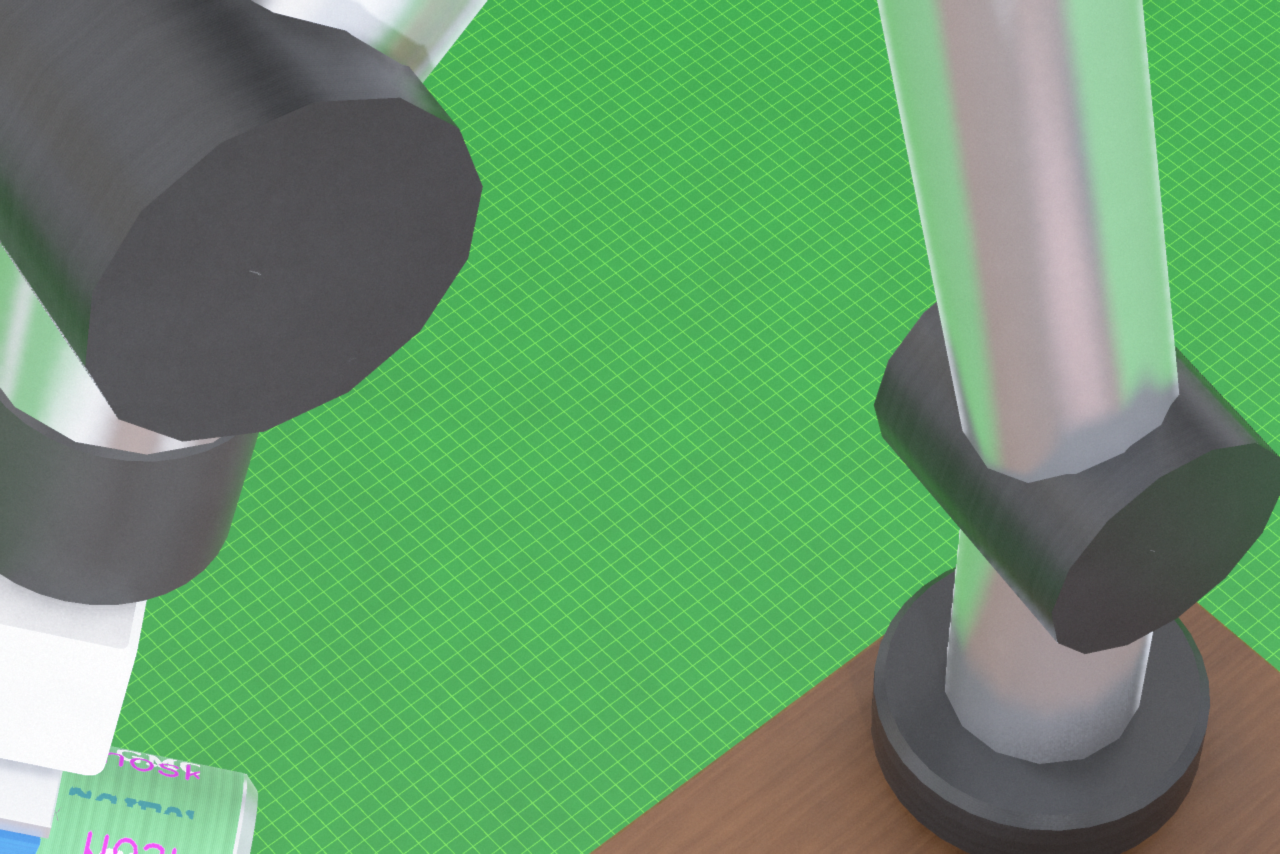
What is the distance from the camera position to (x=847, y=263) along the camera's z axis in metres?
2.417

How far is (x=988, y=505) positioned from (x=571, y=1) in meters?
1.532

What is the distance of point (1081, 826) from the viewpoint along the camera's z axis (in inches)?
47.65

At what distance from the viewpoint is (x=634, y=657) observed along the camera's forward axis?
2.207 metres

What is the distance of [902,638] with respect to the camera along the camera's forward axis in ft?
4.127

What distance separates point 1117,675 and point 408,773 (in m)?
1.023

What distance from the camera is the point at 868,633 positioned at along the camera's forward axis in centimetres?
221.6

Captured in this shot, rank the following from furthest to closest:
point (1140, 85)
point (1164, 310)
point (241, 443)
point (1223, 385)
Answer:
1. point (1223, 385)
2. point (1164, 310)
3. point (1140, 85)
4. point (241, 443)

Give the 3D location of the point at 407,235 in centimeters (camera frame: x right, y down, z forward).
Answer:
(-5.0, -4.1, 72.5)

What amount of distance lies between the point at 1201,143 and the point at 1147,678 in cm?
129.6

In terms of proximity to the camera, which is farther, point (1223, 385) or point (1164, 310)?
point (1223, 385)

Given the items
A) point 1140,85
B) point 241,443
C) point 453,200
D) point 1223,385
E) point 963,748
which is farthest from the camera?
point 1223,385

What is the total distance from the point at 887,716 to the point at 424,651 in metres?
1.002

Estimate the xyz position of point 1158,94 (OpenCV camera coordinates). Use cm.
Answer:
(38.9, -24.9, 251.7)

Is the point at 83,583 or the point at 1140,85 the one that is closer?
the point at 83,583

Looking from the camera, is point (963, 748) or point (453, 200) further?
point (963, 748)

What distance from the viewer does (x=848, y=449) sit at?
2.312m

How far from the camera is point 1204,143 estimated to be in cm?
248.5

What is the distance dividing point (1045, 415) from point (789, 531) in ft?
4.001

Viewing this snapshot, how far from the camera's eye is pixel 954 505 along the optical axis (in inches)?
44.34

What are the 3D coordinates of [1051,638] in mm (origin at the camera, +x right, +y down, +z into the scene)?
(142, 73, 1161)

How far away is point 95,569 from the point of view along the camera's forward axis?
2.622 feet

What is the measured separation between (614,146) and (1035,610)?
4.642ft
